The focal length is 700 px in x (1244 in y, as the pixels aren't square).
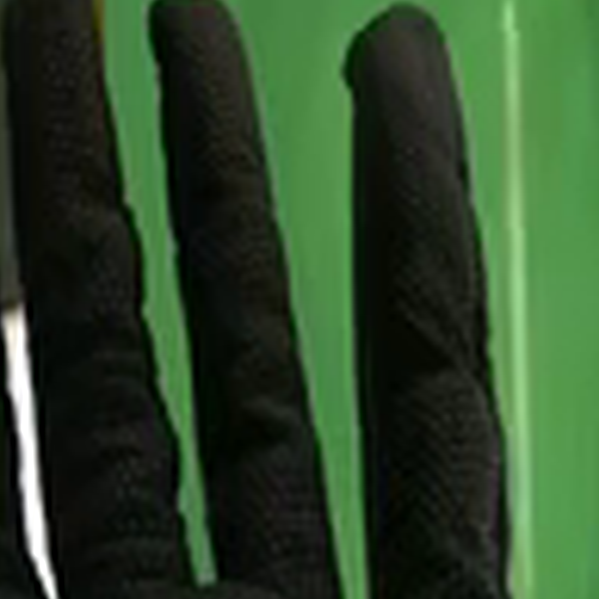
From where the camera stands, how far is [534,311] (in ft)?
3.923

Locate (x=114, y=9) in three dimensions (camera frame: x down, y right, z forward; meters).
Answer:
(-0.295, -0.336, 1.229)

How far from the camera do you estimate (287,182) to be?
1.212 metres

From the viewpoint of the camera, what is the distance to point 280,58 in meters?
1.217

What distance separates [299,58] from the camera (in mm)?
1216

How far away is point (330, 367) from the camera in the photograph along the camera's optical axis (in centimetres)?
120.8

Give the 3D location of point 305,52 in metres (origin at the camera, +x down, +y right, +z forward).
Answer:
(-0.239, 0.005, 1.216)

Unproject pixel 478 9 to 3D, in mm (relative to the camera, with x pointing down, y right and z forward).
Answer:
(-270, 289, 1212)

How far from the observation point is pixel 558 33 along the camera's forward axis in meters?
1.209

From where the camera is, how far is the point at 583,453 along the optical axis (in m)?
1.183

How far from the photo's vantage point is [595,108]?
47.48 inches

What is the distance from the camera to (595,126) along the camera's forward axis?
1205 millimetres
